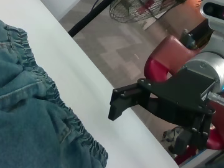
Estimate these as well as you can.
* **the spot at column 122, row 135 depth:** 0.67 m
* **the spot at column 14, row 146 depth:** 0.38 m
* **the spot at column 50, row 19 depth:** 0.81 m
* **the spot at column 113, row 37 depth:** 3.82 m
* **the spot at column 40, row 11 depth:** 0.79 m
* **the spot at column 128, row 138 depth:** 0.68 m
